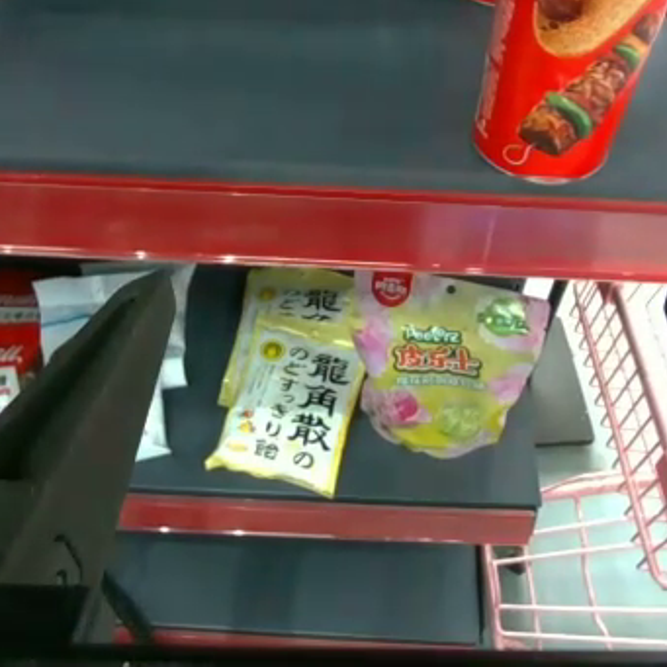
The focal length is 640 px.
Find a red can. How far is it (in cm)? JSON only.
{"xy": [566, 61], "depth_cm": 25.0}
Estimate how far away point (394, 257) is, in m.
0.314
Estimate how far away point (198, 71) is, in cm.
34.8
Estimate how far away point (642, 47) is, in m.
0.249
